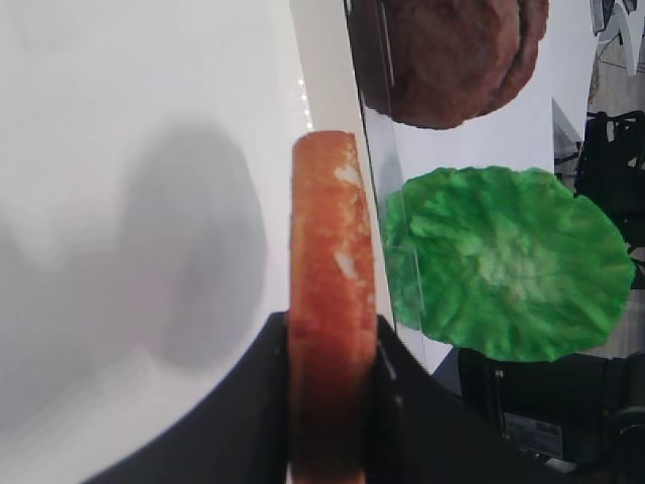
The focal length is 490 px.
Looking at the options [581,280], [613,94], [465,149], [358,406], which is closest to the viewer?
[358,406]

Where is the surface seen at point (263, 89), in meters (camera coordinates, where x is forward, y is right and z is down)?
(0.216, -0.026, -0.057)

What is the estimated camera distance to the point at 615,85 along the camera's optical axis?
3127mm

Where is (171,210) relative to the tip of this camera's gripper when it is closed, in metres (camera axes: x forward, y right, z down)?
(0.062, -0.057, -0.031)

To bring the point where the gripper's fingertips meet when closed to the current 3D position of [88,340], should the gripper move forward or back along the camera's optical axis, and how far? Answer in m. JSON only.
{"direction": "forward", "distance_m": 0.039}

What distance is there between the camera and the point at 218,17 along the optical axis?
19.5cm

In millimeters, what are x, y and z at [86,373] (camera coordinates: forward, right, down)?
(161, -77, 50)

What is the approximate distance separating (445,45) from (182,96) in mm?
115

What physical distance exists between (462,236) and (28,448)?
0.715 feet

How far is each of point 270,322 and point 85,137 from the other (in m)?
0.093

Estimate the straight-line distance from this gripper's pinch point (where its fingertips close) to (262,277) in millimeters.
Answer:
104

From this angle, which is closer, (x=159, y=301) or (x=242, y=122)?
(x=159, y=301)

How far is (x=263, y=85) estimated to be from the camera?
21.5cm

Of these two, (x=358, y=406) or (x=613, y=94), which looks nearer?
(x=358, y=406)

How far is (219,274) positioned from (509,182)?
152 millimetres

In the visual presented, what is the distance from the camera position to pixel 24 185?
5.69 inches

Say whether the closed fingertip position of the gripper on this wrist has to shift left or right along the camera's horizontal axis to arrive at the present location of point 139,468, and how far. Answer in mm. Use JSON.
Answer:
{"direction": "left", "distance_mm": 23}

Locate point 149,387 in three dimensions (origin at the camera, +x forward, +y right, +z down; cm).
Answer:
(17.9, -6.3, 6.1)

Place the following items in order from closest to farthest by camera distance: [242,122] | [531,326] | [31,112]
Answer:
[31,112] → [242,122] → [531,326]

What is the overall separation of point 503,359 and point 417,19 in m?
0.197

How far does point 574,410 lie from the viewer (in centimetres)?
41.6

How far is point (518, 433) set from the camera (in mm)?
451

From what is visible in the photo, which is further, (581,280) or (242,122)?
(581,280)

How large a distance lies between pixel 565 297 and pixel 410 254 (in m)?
0.083

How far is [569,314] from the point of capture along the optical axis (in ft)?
0.863

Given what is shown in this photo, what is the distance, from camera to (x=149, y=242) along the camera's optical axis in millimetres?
176

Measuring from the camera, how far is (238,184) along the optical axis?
0.680 ft
